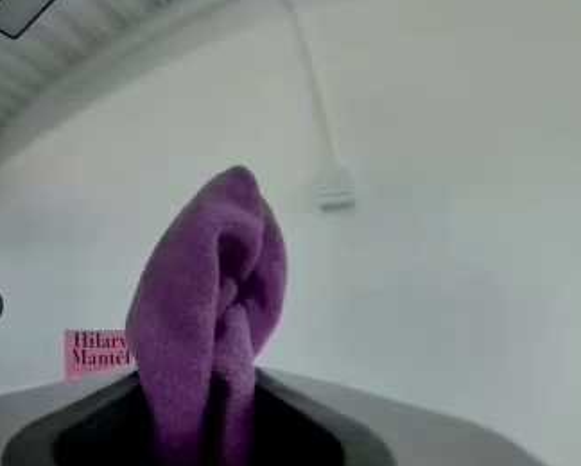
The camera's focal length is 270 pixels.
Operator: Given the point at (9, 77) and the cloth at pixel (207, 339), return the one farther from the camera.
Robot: The point at (9, 77).
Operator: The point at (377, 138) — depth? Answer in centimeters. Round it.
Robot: 72cm.
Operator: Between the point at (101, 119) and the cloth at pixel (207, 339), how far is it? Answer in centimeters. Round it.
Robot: 138cm.
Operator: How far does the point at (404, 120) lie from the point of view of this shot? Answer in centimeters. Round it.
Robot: 72cm.
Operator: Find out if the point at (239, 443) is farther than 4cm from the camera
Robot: Yep.
